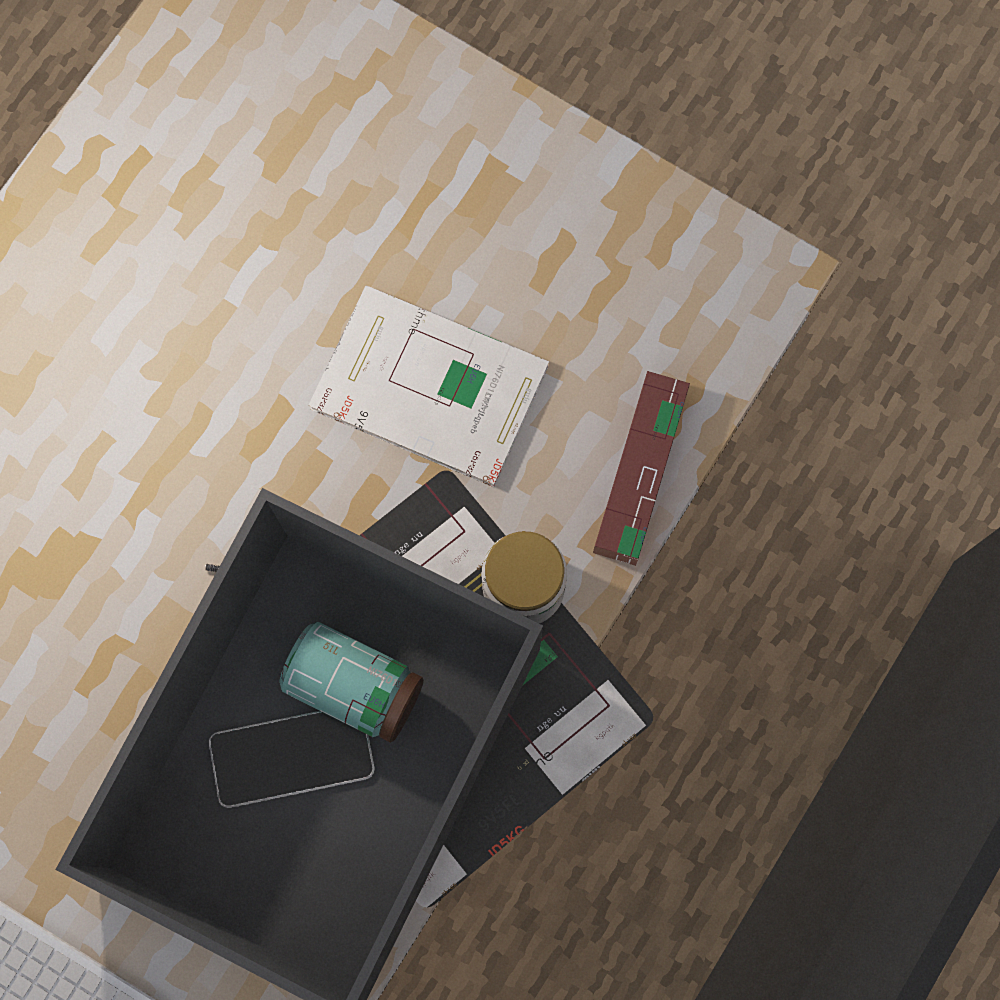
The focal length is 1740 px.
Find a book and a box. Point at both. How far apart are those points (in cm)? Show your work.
Book: pixel (429, 386), depth ~ 184.6 cm
Box: pixel (641, 468), depth ~ 180.4 cm
Difference in the image plane ~ 23.9 cm
Depth difference = 184.6 - 180.4 = 4.2 cm
Straight-line distance = sqrt(difference in the image plane**2 + depth difference**2) = sqrt(23.9**2 + 4.2**2) = 24.3 cm
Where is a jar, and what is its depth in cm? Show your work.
Position in the image: (525, 575)
Edge pixels: (487, 552), (564, 591)
Span in the image = sqrt((564 - 487)**2 + (591 - 552)**2) = 86 px
Real span ~ 8.5 cm
Depth = focal length * real span / span in the image = 1740 * 8.5 / 86 = 172.0 cm
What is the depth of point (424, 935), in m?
2.490
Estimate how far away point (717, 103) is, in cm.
277.6
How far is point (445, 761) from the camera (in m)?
1.770
